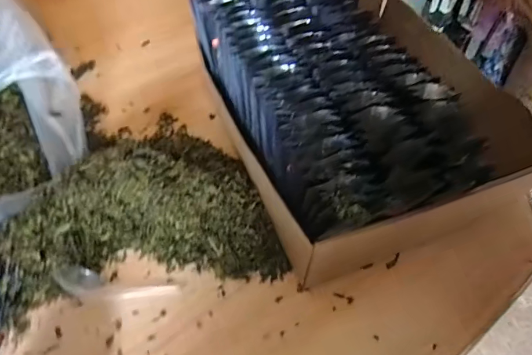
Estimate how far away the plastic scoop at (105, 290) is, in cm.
36.2
